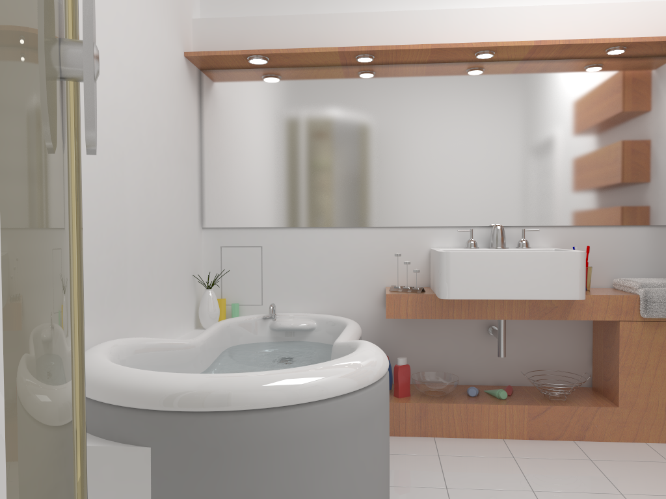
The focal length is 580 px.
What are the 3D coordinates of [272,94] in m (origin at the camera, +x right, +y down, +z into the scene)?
(-0.34, -0.86, 3.21)

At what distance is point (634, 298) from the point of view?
8.98 ft

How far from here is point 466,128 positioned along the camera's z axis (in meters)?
3.12

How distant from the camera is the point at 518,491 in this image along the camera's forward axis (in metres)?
2.25

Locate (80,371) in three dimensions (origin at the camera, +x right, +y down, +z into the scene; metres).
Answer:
(-0.18, 0.09, 0.40)

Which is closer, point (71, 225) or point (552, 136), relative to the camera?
point (71, 225)

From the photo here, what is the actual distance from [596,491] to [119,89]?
243cm

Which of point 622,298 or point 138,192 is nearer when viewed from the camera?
point 138,192

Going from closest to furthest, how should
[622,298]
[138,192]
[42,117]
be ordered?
[42,117]
[138,192]
[622,298]

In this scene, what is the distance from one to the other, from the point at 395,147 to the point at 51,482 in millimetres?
2996

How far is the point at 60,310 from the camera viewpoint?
301 millimetres

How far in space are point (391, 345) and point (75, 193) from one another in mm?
2908

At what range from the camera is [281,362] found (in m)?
2.59

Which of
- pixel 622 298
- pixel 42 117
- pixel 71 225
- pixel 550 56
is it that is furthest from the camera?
pixel 550 56

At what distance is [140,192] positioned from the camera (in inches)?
95.8

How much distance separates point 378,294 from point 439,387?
0.62 metres

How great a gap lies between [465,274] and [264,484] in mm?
1491

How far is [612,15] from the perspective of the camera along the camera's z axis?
292 centimetres

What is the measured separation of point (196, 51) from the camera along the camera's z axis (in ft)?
10.2

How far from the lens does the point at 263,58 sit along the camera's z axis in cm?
299

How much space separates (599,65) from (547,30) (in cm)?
37

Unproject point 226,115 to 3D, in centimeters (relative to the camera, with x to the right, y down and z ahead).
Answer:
(-60, -75, 323)
